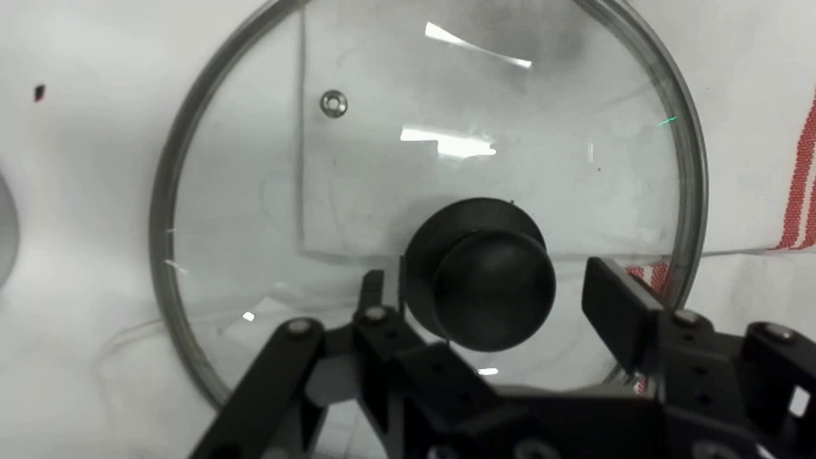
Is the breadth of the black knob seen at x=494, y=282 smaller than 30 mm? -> no
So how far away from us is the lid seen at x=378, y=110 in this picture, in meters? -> Roughly 0.203 m from the viewpoint.
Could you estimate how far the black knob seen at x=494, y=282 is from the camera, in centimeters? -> Approximately 16.9 cm.
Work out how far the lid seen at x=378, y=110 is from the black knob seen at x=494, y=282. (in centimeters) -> It comes to 9.0 cm.
